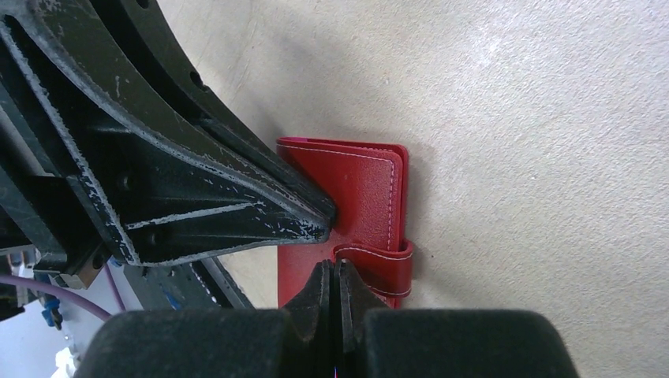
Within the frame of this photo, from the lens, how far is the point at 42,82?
0.090 metres

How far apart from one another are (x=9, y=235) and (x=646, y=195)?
0.217m

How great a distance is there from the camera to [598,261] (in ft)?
0.364

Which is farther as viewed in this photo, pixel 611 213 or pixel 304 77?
pixel 304 77

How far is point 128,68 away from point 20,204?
0.180 ft

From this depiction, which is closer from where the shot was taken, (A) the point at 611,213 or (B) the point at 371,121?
(A) the point at 611,213

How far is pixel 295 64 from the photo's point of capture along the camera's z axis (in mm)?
179

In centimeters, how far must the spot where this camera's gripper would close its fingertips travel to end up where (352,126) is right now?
6.1

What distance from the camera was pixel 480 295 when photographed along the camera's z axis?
0.455ft

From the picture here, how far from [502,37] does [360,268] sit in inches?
4.19

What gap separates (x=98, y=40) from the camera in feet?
0.314

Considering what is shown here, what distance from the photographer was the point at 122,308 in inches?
16.13

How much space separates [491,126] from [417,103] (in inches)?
1.23

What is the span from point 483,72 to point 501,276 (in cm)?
7.7

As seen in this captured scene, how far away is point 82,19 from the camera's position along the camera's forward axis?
0.303 feet

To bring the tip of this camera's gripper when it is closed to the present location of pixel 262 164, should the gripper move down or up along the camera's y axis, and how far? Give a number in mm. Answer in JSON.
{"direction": "up", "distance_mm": 38}

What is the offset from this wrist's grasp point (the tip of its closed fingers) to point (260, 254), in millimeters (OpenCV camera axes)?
(-52, 15, 82)

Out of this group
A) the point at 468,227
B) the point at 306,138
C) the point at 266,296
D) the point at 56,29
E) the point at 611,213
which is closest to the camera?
the point at 56,29

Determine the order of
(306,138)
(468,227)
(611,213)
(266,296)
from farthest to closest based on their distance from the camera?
(266,296)
(306,138)
(468,227)
(611,213)

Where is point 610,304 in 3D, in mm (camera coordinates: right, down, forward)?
(89, 36, 111)

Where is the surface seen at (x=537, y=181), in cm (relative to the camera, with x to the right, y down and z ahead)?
(6.8, -0.4, 11.8)

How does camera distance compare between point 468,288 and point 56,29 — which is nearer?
point 56,29

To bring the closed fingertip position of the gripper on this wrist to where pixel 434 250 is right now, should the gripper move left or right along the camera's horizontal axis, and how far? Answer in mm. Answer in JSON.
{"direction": "right", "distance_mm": 42}

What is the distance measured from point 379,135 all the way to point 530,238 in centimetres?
7.4

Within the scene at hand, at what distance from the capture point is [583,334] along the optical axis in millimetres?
117

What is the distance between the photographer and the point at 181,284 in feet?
1.006

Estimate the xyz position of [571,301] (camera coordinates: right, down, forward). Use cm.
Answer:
(8.0, 3.7, 11.8)
